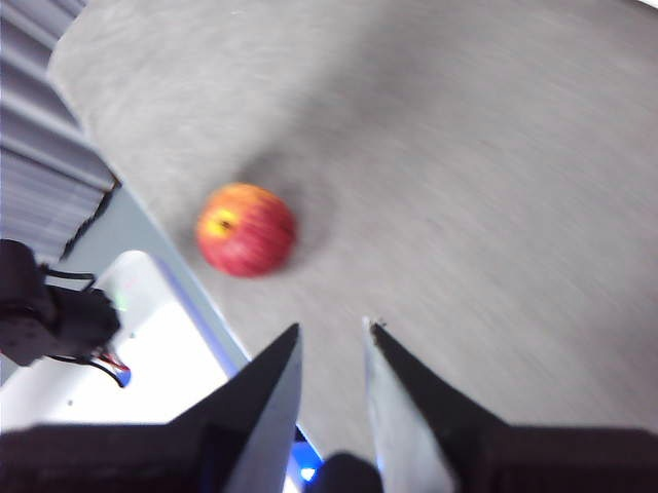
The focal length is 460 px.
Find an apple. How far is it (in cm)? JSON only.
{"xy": [245, 226], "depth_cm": 33.2}
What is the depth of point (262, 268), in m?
0.341
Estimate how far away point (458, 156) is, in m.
0.355
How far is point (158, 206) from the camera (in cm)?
47.1
